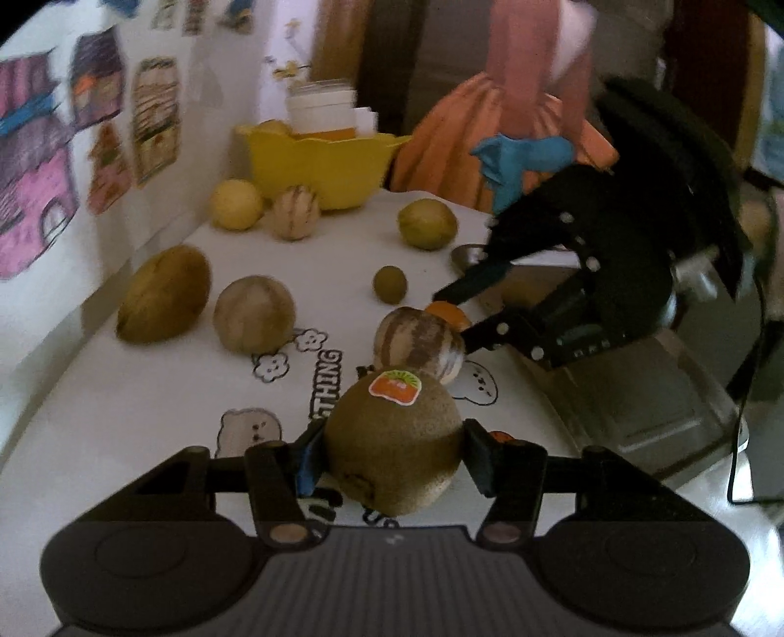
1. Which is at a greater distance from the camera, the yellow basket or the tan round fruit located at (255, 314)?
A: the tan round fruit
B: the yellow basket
B
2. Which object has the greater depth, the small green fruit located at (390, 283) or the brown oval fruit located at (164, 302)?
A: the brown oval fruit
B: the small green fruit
B
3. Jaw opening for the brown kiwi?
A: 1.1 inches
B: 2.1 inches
B
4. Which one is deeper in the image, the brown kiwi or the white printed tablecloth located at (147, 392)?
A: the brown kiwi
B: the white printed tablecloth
B
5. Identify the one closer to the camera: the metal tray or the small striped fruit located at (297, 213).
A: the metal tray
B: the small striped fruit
A
